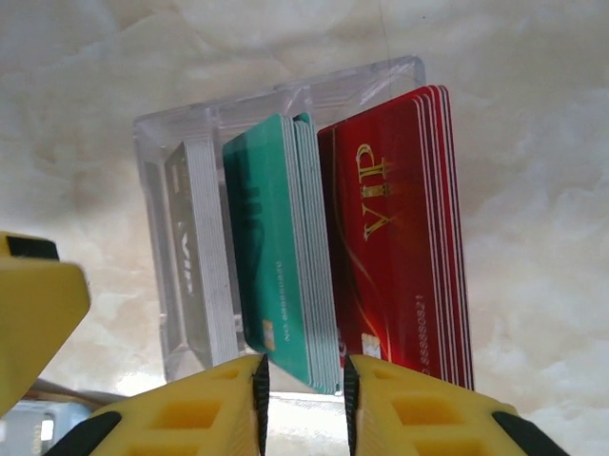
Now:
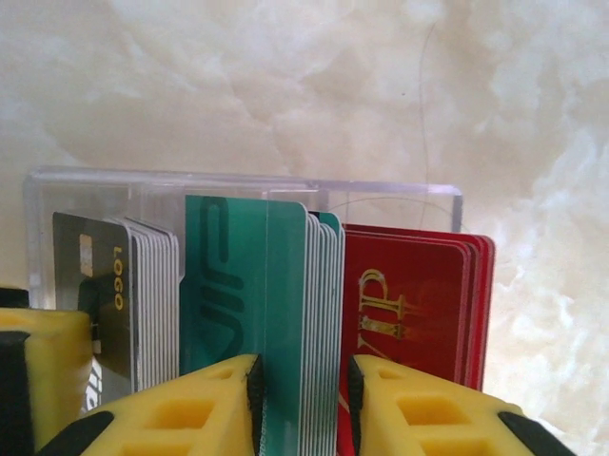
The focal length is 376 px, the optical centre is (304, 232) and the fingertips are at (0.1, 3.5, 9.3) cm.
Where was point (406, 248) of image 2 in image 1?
[379, 116]
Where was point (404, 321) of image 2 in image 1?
[387, 179]
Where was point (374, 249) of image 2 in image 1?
[360, 127]
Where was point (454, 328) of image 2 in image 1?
[421, 171]
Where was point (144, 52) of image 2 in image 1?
[208, 45]
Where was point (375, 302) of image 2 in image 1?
[368, 171]
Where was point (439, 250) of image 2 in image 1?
[400, 108]
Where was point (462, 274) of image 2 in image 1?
[419, 121]
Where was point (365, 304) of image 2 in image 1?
[362, 175]
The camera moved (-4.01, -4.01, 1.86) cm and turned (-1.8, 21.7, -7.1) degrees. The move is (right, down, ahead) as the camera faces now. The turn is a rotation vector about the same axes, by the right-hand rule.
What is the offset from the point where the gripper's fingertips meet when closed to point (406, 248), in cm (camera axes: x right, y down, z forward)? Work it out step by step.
In image 1: (379, 116)
Lens distortion: small
Without the rotation = (379, 116) rotated by (1.8, -21.7, 7.1) degrees = (250, 105)
Shift in x = 250 − 406 = -156 px
Pixels from centre = 250 − 304 = -54 px
Depth = (focal length × move right − pixels from centre × move ahead) / shift = (376 × (-4.01) − (-54) × 1.86) / (-156) = (-1507.76 − (-100.44)) / (-156) = -1407.32 / (-156) = 9.0 cm
Right of the camera = (x − centre x) × depth / focal length = (406 − 304) × 9.0 / 376 = 2.4 cm
Down from the camera = (y − centre y) × depth / focal length = (248 − 232) × 9.0 / 376 = 0.4 cm
Offset = (right, down, depth) − fingertips = (2.4, 0.4, 9.0) − (0.1, 3.5, 9.3) = (2.3, -3.1, -0.3) cm
Is that point where the fingertips would close? no
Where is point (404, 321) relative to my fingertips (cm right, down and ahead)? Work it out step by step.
In image 1: (387, 179)
Lens distortion: small
Without the rotation = (387, 179) rotated by (1.8, -21.7, 7.1) degrees = (250, 169)
Shift in x = 250 − 404 = -154 px
Pixels from centre = 250 − 304 = -54 px
Depth = (focal length × move right − pixels from centre × move ahead) / shift = (376 × (-4.01) − (-54) × 1.86) / (-154) = (-1507.76 − (-100.44)) / (-154) = -1407.32 / (-154) = 9.1 cm
Right of the camera = (x − centre x) × depth / focal length = (404 − 304) × 9.1 / 376 = 2.4 cm
Down from the camera = (y − centre y) × depth / focal length = (321 − 232) × 9.1 / 376 = 2.2 cm
Offset = (right, down, depth) − fingertips = (2.4, 2.2, 9.1) − (0.1, 3.5, 9.3) = (2.3, -1.3, -0.2) cm
Is that point where the fingertips would close? maybe
